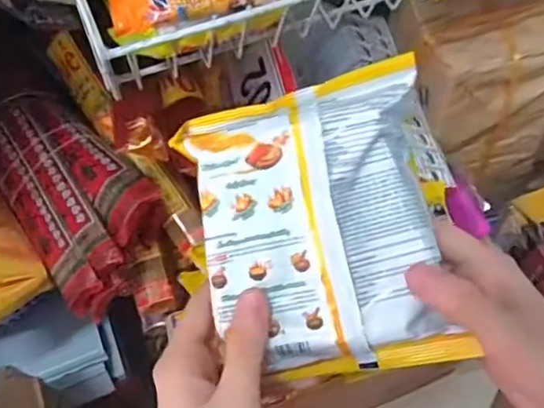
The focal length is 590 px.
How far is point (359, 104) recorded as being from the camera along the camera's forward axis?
0.286 meters

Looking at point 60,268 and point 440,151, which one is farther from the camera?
point 440,151

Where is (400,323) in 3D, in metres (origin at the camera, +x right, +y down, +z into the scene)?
(0.060, 0.056, 0.279)

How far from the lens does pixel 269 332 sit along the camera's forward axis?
0.946 ft

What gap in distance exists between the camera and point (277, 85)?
0.598 m

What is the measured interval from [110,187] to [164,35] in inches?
7.22

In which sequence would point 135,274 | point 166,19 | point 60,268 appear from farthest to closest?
point 135,274
point 60,268
point 166,19

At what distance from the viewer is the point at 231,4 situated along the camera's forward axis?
0.429 m

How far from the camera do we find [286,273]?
11.37 inches

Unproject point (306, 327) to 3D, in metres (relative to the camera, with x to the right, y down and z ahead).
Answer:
(0.017, 0.060, 0.285)

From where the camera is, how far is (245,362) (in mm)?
275

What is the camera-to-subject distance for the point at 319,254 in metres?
0.283

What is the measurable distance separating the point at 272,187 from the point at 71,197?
13.22 inches

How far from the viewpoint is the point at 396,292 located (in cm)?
28.1

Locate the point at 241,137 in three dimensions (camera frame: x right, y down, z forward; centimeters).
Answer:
(-1.5, -3.3, 29.3)

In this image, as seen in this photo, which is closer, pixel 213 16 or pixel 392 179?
pixel 392 179

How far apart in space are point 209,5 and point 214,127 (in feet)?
0.524

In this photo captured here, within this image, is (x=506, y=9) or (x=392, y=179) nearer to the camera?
(x=392, y=179)

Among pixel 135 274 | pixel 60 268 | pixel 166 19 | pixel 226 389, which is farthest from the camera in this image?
pixel 135 274

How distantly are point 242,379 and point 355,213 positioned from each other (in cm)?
9.5

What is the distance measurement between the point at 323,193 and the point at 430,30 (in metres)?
0.422

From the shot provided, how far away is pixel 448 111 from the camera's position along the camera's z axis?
2.101 feet

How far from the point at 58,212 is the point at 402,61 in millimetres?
393
